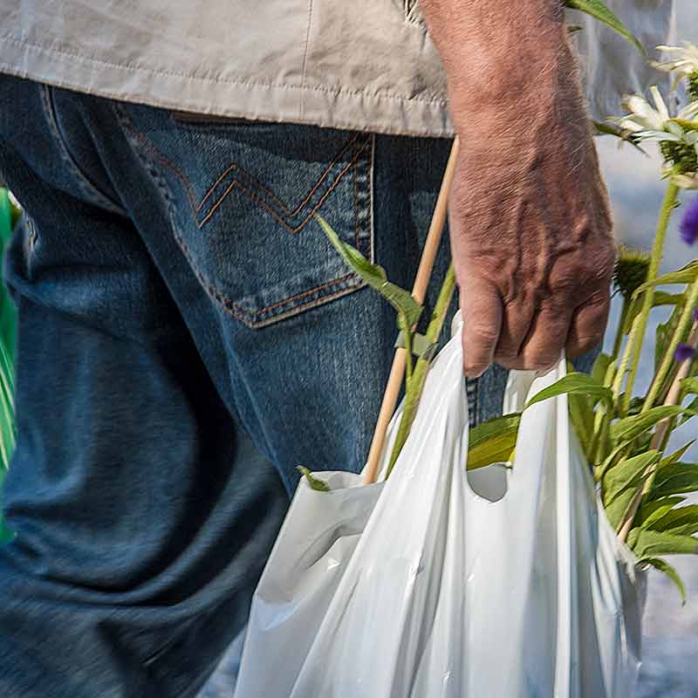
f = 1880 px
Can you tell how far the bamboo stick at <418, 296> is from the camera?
roughly 111.6 centimeters
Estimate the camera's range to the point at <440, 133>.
roughly 115.7 centimeters
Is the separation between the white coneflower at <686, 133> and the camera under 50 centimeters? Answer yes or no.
no
